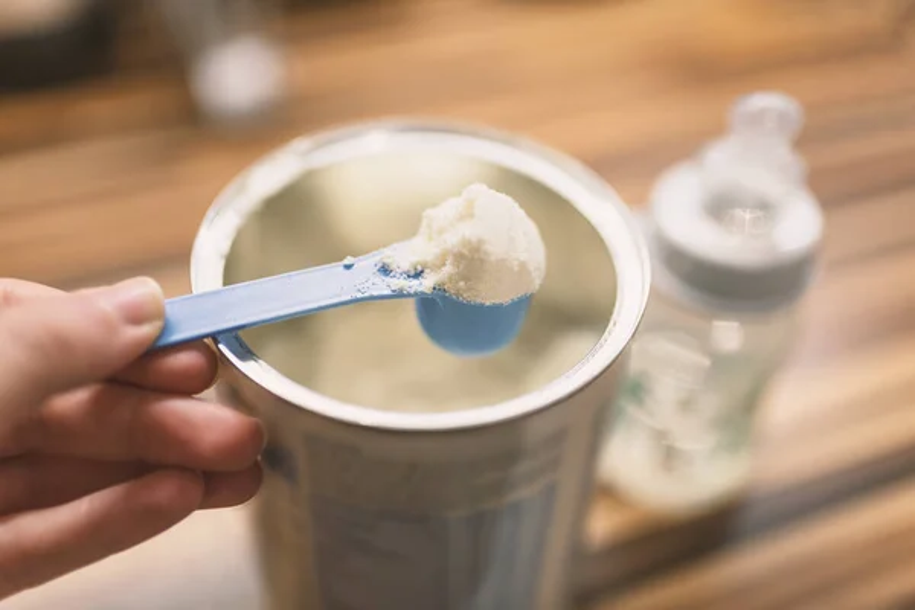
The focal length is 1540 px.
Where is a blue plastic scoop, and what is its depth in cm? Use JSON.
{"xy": [333, 293], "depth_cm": 38.2}
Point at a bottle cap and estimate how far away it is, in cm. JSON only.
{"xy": [740, 214], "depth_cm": 46.9}
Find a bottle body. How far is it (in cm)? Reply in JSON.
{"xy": [691, 404], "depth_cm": 50.1}
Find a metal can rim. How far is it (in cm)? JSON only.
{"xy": [475, 147], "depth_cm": 43.4}
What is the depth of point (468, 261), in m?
0.382
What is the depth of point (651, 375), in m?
0.502
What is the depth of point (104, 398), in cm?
38.5
